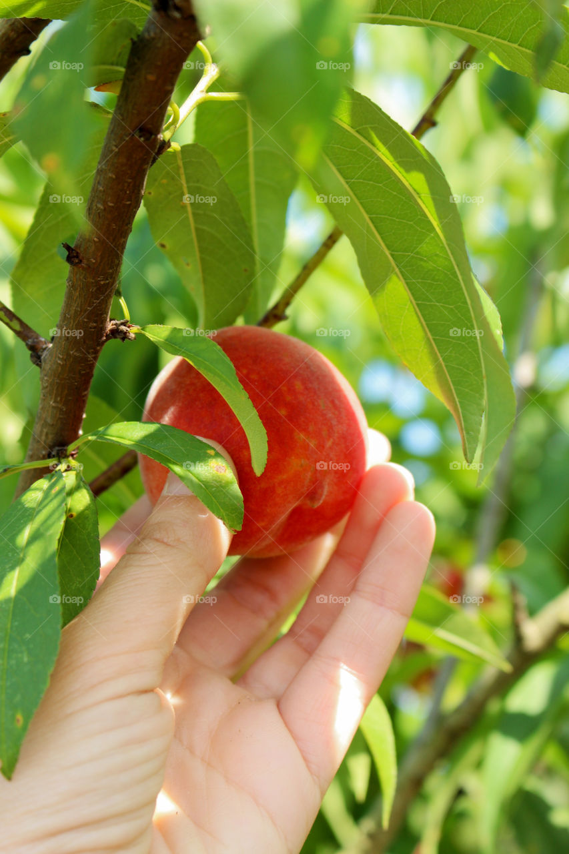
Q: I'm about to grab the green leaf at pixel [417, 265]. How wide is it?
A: About 2.8 cm, judging by the image.
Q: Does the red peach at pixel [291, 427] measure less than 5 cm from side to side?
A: no
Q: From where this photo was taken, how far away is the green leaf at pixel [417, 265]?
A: About 28.2 cm.
